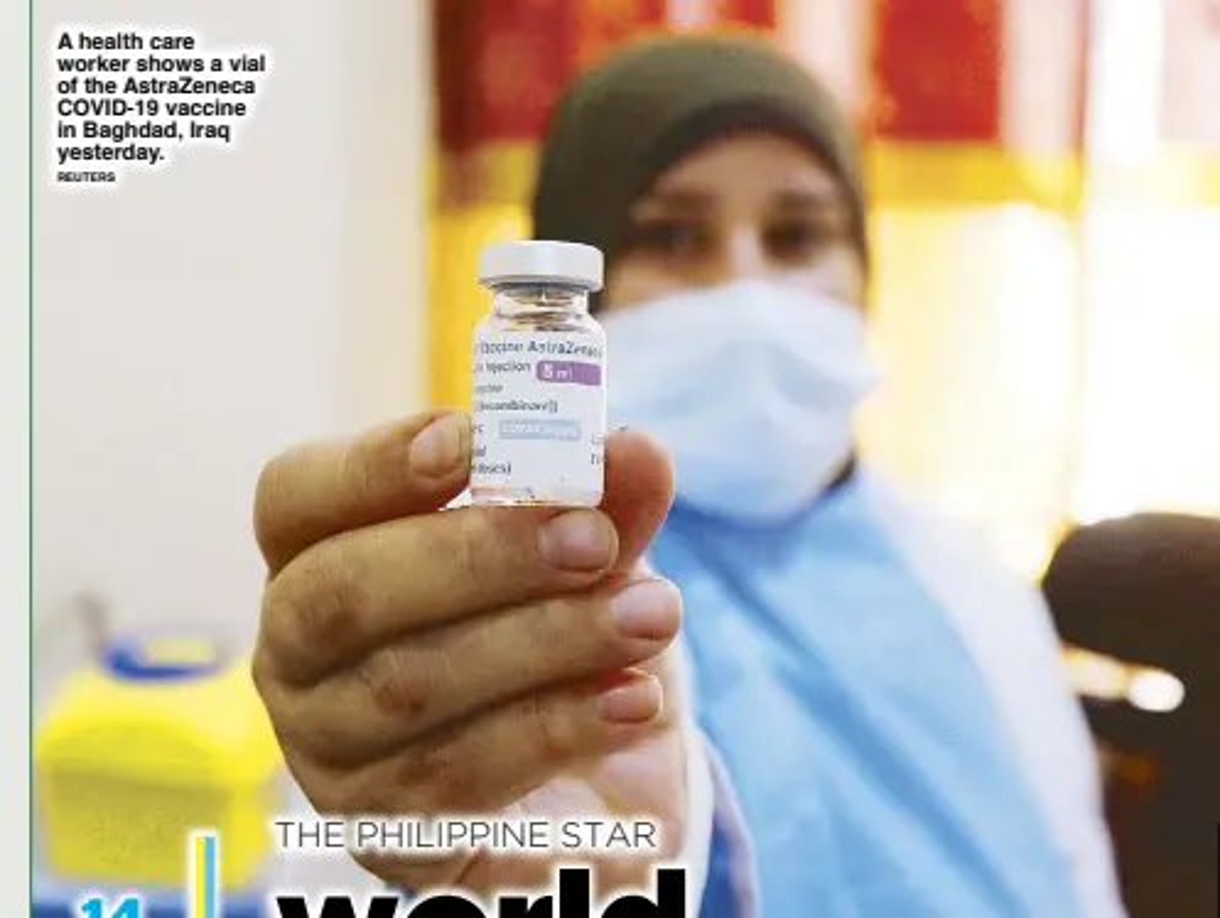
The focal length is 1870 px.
Question: From end to end, how long is the vial cap?
Answer: 2.2 cm

Question: Edge to edge, how wide is the vaccine vial at (x=538, y=379)?
[A] 2.2 cm
[B] 1.1 cm
Answer: A

Question: Estimate the physical length of the vaccine vial at (x=538, y=379) from the picture.
[A] 2.4 cm
[B] 4.5 cm
Answer: B

Question: How much distance lies between the vial cap at (x=541, y=263) and the vaccine vial at (x=538, y=379), point to point?
Answer: 2.3 cm

